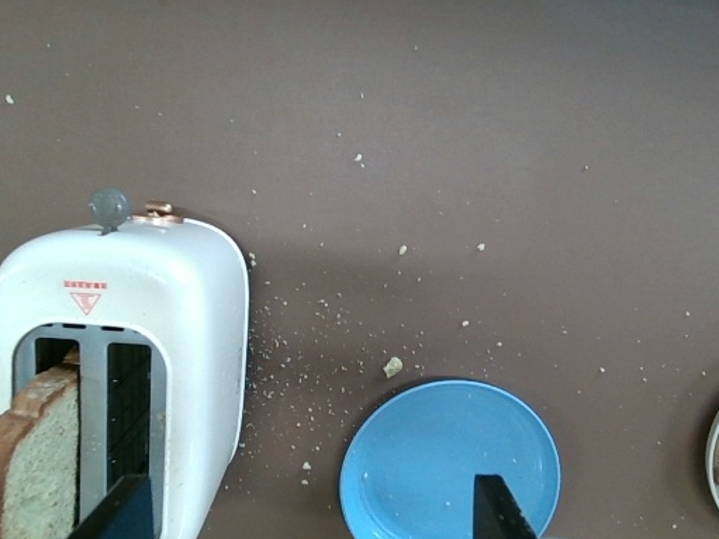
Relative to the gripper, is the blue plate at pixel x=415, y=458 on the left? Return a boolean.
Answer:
False
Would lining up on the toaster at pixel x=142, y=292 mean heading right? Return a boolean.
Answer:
False
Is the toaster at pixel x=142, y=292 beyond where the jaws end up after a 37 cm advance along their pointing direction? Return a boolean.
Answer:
False
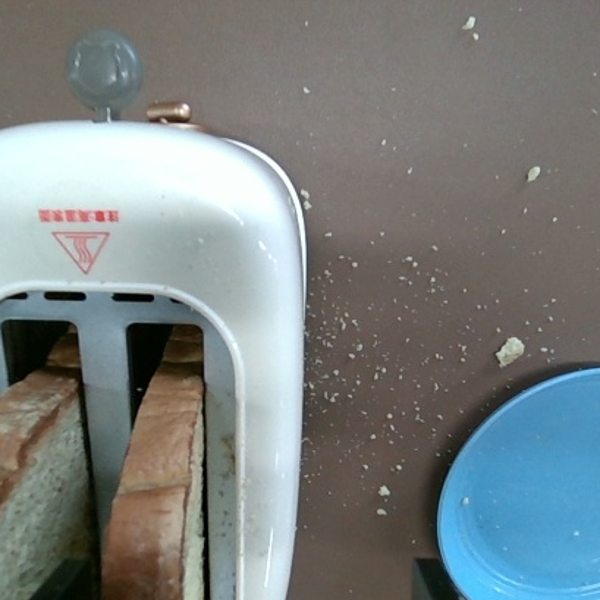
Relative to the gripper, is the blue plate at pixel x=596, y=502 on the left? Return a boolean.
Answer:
False
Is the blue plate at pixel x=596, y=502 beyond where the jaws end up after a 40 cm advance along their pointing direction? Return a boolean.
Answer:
False
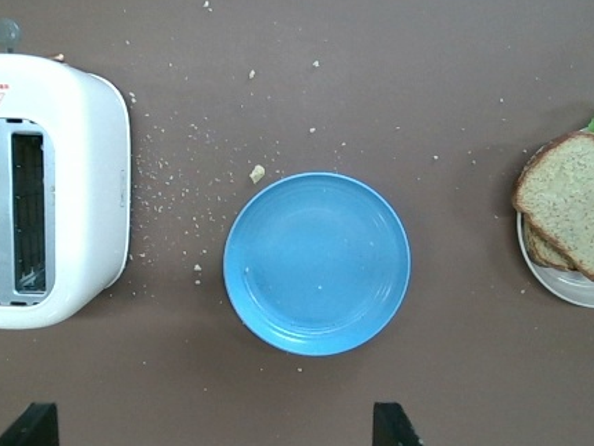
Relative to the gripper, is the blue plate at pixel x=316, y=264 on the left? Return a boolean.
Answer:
False
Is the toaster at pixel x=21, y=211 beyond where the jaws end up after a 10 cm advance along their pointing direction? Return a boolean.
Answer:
True
